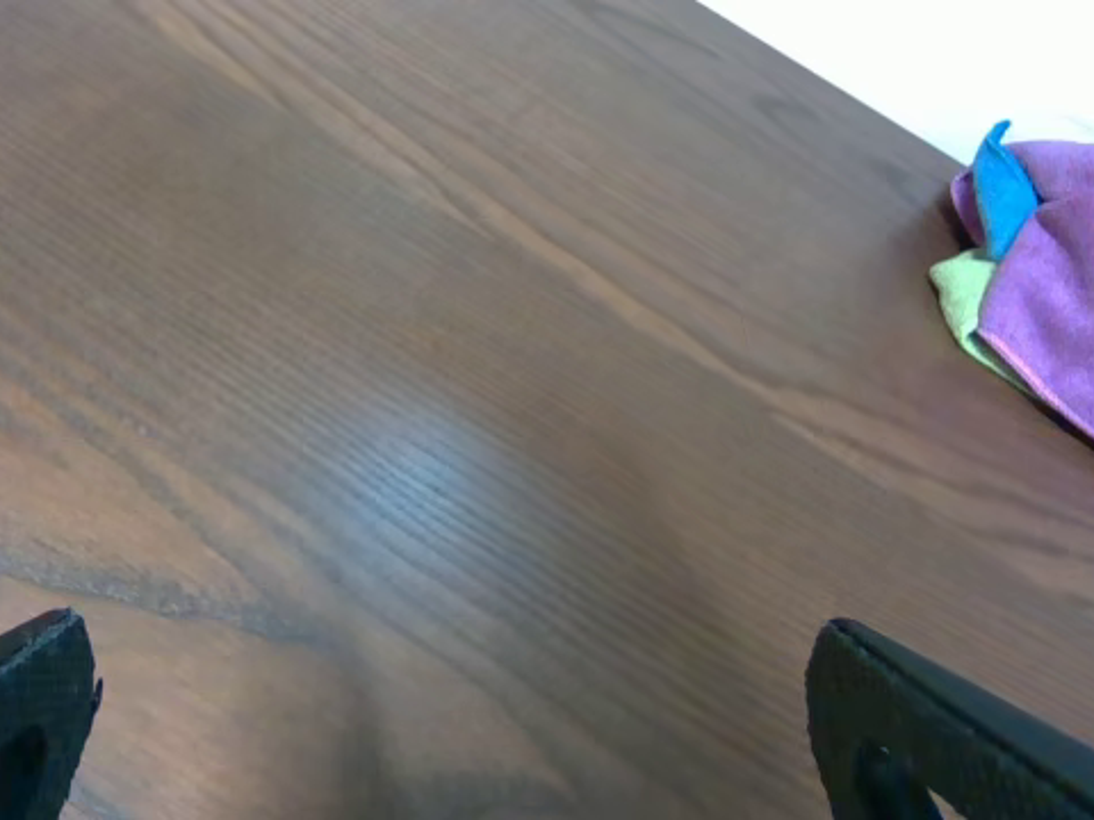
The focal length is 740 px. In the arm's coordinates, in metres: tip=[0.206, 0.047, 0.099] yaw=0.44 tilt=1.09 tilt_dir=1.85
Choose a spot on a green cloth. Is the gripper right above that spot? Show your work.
Green cloth: pixel (962, 274)
Spot straight below the gripper: (310, 805)
Offset right in the image: about 0.319 m
Offset up in the image: about 0.267 m
Image right, in the arm's axes = (cos(yaw), sin(yaw)) = (cos(0.44), sin(0.44)) = (0.905, 0.426)
Image up, in the arm's axes = (-sin(yaw), cos(yaw)) = (-0.426, 0.905)
Move = offset right * image right + offset up * image up = 0.319 * (0.905, 0.426) + 0.267 * (-0.426, 0.905) = (0.175, 0.378) m
Target = tip + move = (0.206, 0.047) + (0.175, 0.378) = (0.381, 0.425) m
Length of the move = sqrt(0.175^2 + 0.378^2) = 0.417 m
Lined up (within 0.02 m)? 0.417 >= 0.02, so no
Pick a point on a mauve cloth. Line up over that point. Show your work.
Mauve cloth: pixel (1079, 308)
Spot straight below the gripper: (310, 805)
Offset right in the image: about 0.347 m
Offset up in the image: about 0.228 m
Image right, in the arm's axes = (cos(yaw), sin(yaw)) = (cos(0.44), sin(0.44)) = (0.905, 0.426)
Image up, in the arm's axes = (-sin(yaw), cos(yaw)) = (-0.426, 0.905)
Move = offset right * image right + offset up * image up = 0.347 * (0.905, 0.426) + 0.228 * (-0.426, 0.905) = (0.217, 0.354) m
Target = tip + move = (0.206, 0.047) + (0.217, 0.354) = (0.423, 0.401) m
Length of the move = sqrt(0.217^2 + 0.354^2) = 0.415 m
Lined up to begin with (within 0.02 m)? 0.415 >= 0.02, so no
